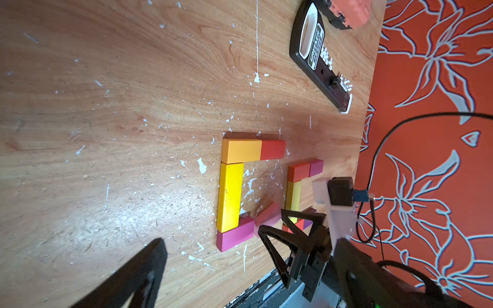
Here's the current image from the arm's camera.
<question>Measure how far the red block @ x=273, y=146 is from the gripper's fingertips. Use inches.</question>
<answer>~7.6 inches.</answer>
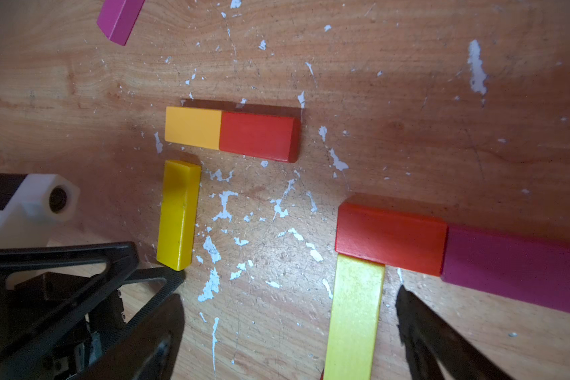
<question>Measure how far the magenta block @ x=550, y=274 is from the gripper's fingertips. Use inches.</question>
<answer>~4.8 inches.</answer>
